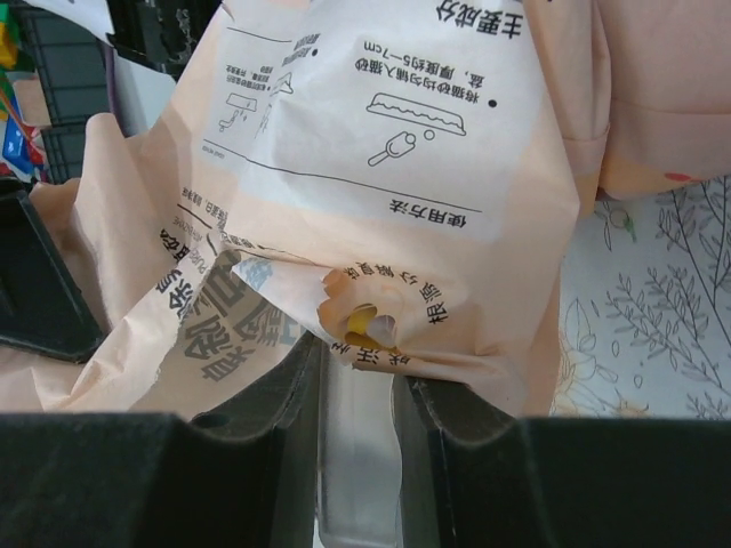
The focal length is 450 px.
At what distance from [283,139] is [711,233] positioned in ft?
0.470

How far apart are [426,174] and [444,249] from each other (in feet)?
0.060

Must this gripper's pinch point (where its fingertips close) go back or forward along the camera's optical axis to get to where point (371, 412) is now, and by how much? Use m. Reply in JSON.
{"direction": "back", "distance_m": 0.028}

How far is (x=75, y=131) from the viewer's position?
2138 millimetres

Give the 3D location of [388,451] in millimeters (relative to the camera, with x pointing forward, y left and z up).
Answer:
(119, -6, -46)

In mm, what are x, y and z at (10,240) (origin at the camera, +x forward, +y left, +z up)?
(194, 155, 17)

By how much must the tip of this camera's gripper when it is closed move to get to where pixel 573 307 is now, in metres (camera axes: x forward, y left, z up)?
(0.059, -0.099, 0.006)

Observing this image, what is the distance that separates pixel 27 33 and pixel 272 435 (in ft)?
9.555

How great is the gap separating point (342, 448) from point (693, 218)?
140 mm

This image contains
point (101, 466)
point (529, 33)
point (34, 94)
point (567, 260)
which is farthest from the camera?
point (34, 94)

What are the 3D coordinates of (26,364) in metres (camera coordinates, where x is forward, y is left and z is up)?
(0.176, 0.135, -0.034)

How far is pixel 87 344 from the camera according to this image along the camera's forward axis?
17.9 cm

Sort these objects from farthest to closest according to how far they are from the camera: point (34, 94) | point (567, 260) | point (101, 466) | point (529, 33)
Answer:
point (34, 94)
point (567, 260)
point (529, 33)
point (101, 466)

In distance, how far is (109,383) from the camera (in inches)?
6.26

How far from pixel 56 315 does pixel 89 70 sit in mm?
2614

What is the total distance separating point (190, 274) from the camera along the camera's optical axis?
0.490 ft

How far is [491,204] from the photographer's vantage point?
0.104 meters

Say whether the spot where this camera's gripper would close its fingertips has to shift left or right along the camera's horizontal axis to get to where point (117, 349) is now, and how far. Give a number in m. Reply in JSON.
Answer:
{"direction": "left", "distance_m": 0.088}

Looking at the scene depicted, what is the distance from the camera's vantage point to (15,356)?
0.177 m

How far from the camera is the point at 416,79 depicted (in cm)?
10.1

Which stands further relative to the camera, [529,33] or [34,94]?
[34,94]

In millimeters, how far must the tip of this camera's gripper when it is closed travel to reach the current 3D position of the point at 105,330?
112

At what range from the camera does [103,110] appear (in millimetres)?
2201

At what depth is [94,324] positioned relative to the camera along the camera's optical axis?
184 millimetres

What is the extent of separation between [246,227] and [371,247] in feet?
0.123

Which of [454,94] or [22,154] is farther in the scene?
[22,154]
